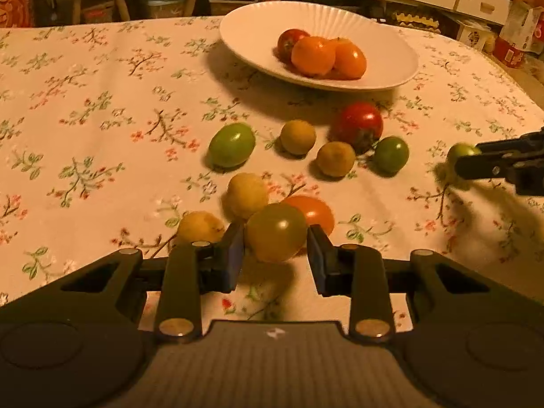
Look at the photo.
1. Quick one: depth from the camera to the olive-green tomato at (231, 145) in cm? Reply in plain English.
Relative to the camera, the olive-green tomato at (231, 145) sits at a depth of 22 centimeters.
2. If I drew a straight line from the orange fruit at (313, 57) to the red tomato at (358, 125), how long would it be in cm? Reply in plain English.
Taking depth into account, the orange fruit at (313, 57) and the red tomato at (358, 125) are 9 centimeters apart.
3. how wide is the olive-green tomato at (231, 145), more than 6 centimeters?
No.
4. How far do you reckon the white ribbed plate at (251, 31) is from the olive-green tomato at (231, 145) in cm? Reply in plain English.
A straight line from the white ribbed plate at (251, 31) to the olive-green tomato at (231, 145) would be 18 centimeters long.
